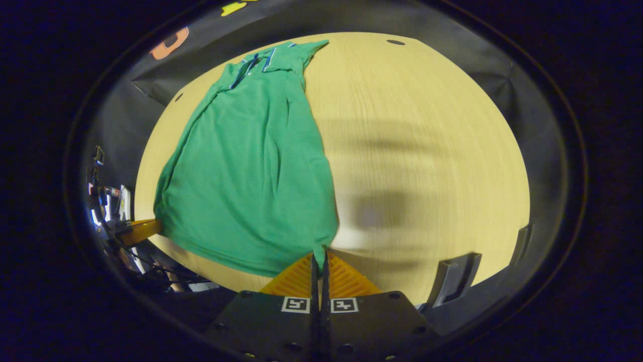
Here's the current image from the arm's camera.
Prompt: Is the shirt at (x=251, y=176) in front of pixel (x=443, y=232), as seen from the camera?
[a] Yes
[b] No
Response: [b]

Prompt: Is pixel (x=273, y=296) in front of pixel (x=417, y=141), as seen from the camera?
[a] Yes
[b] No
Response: [a]

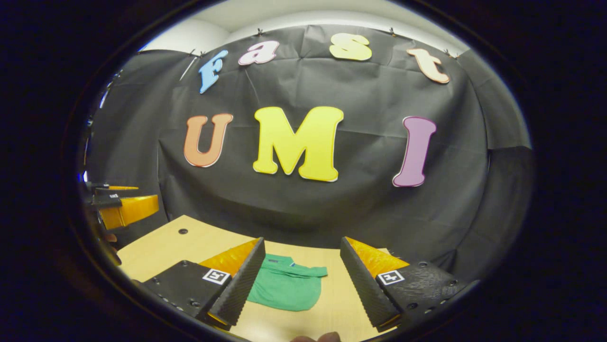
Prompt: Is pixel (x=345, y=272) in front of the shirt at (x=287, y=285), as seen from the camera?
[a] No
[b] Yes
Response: [a]

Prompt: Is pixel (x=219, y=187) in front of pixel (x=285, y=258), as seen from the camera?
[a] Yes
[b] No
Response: [b]

